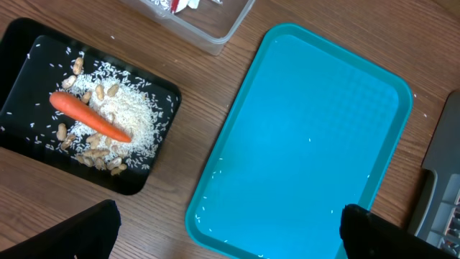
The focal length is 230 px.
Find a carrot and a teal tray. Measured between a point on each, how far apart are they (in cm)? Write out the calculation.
Carrot: at (65, 101), depth ≈ 34.9 cm
Teal tray: at (307, 142), depth ≈ 42.2 cm
Gap across the image ≈ 39.4 cm
Depth gap = 42.2 - 34.9 = 7.3 cm
Distance = √(gap across the image² + depth gap²) = √(39.4² + 7.3²) = 40.1 cm
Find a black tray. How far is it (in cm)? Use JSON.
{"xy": [31, 78], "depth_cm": 37.1}
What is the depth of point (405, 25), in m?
0.443
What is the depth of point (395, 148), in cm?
44.3
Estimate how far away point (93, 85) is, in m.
0.380
